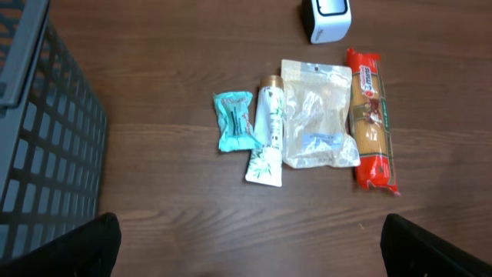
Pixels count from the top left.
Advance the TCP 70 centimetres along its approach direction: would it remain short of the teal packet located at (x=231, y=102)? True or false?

False

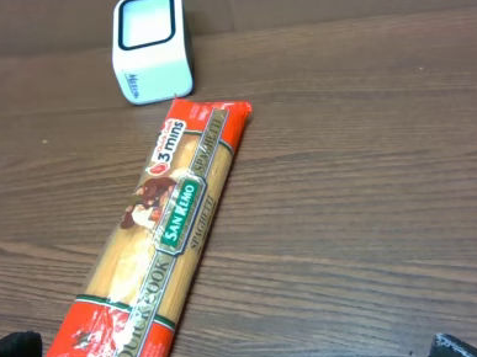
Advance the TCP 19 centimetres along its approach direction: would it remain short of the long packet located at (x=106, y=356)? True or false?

False

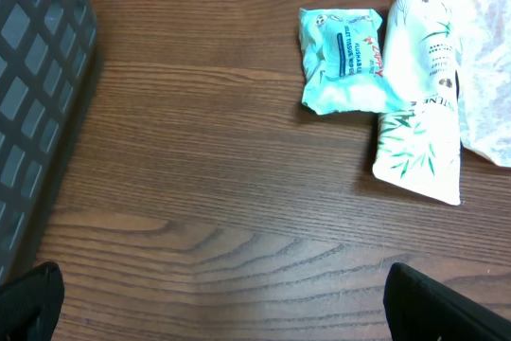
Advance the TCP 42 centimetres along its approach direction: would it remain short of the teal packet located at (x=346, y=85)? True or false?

False

